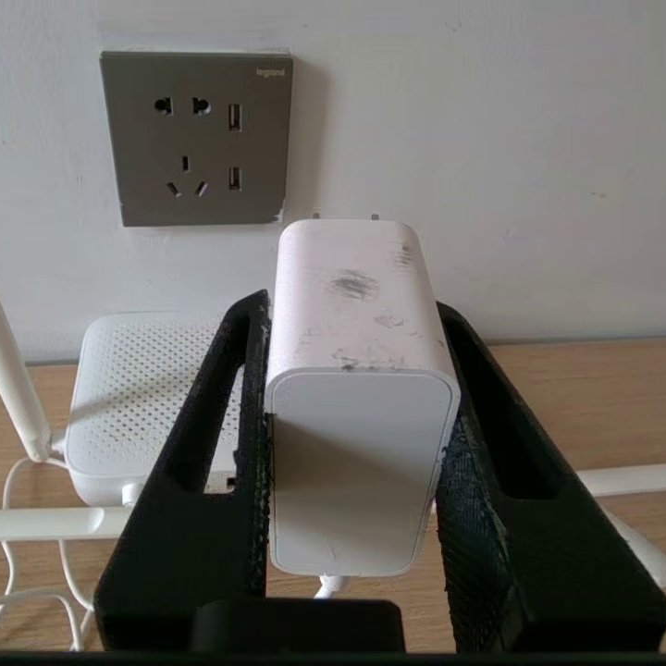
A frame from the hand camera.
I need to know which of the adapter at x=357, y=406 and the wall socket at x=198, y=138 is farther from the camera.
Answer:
the wall socket
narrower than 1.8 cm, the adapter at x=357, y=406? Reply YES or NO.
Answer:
NO
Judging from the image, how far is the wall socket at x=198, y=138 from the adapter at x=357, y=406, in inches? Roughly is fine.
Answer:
9 in
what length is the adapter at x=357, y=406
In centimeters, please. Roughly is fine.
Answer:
7 cm
